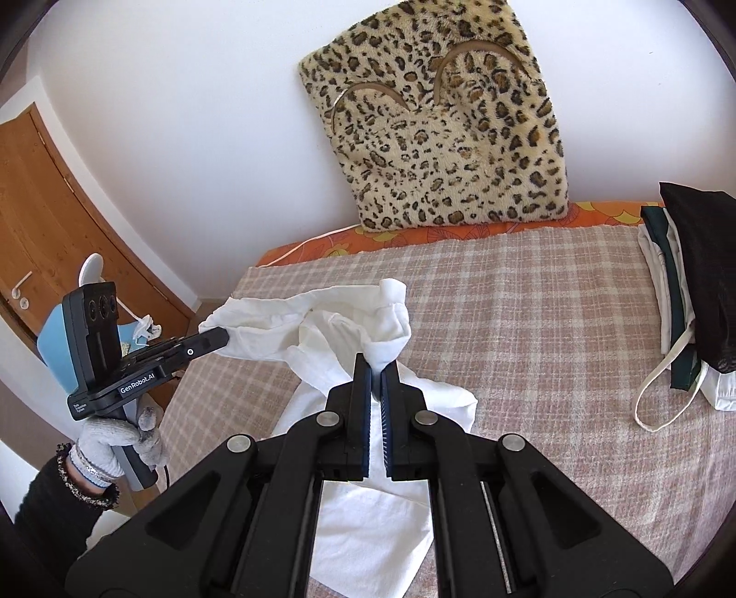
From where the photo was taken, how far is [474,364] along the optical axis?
263mm

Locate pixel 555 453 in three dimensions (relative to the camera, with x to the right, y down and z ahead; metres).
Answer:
(0.153, 0.135, 0.168)

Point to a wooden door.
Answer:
[42, 207]

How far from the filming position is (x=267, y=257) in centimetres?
70.4

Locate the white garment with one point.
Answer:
(331, 322)

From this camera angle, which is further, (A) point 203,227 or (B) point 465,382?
(A) point 203,227

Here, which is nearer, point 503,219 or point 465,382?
point 465,382

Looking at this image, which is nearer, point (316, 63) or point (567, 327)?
point (567, 327)

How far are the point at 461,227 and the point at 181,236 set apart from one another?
1185 millimetres

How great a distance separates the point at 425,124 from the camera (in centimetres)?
35.4

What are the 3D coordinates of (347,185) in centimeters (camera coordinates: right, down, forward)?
(-4.8, -21.8, 56.2)

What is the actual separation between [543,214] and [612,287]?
15.1cm

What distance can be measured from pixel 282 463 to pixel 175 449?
0.538 meters

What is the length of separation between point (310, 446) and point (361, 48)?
457 millimetres

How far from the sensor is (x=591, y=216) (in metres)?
0.307

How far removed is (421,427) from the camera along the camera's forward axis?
0.073 meters

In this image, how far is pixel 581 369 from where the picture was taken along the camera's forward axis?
0.201 m

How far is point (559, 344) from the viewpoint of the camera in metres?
0.229

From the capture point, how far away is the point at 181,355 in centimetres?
19.4
